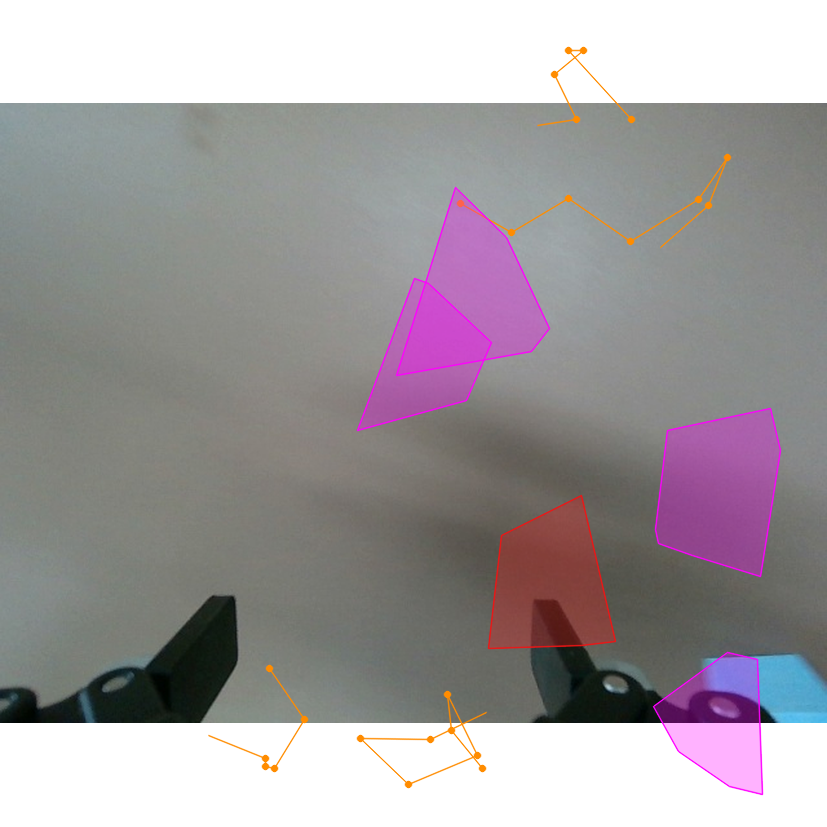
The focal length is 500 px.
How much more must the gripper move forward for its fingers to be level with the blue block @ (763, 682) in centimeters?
In the pointing direction, the distance still to close between the jaws and the blue block @ (763, 682) is 18.5 cm.
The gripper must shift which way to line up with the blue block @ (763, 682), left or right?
The blue block @ (763, 682) is positioned to the gripper's right.
